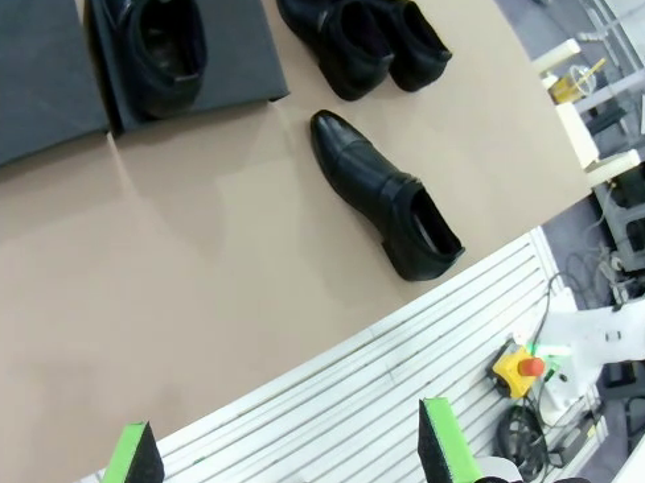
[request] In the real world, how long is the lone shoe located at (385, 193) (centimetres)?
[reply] 27.0
